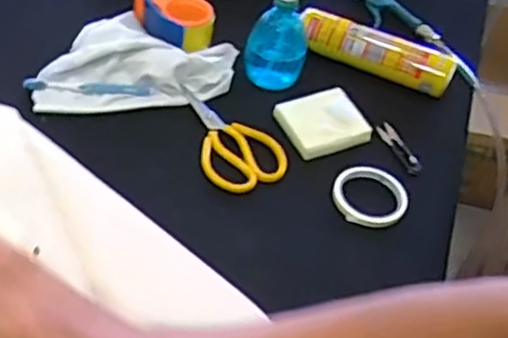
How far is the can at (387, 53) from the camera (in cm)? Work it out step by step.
Opposite edges: (303, 27), (452, 80)
Real span ≈ 24.5 cm
Apparent span = √((452 - 303)² + (80 - 27)²) = 158 px
Focal length ≈ 680 px
Depth = focal length × real span / apparent span = 680 × 24.5 / 158 = 105.4 cm
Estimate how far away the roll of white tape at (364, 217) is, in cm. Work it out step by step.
Opposite edges: (331, 197), (409, 197)
Real span ≈ 10.1 cm
Apparent span = 409 - 331 = 78 px
Depth = focal length × real span / apparent span = 680 × 10.1 / 78 = 88.1 cm
